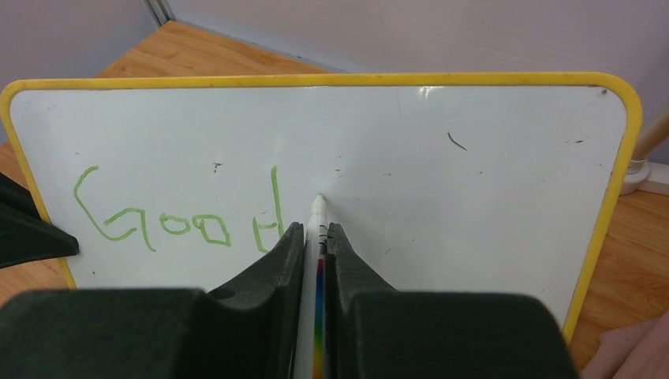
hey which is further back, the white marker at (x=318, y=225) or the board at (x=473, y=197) The board
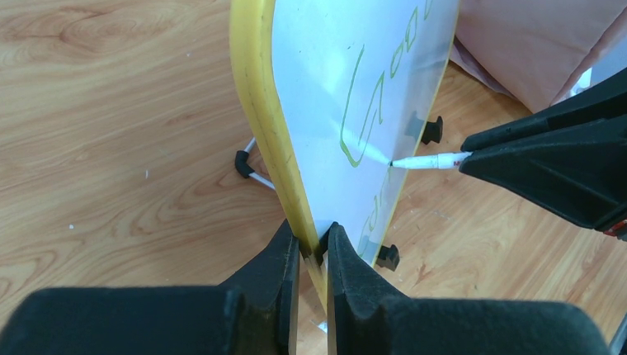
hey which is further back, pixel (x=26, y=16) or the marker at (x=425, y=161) Pixel (x=26, y=16)
